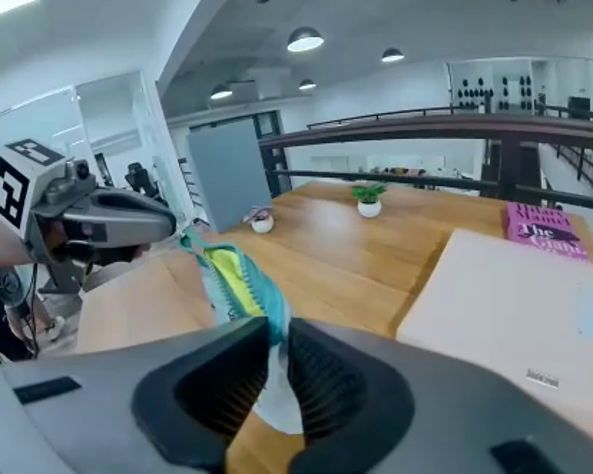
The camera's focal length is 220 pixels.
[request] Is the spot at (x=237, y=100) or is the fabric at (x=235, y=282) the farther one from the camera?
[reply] spot at (x=237, y=100)
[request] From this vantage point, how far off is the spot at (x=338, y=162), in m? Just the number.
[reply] 6.478
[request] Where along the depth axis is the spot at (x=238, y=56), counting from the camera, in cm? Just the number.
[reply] 389.1
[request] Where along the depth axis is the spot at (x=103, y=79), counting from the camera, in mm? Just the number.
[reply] 1681
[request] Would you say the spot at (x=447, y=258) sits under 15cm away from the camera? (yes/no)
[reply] no
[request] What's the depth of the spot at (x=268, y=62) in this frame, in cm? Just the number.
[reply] 456.0
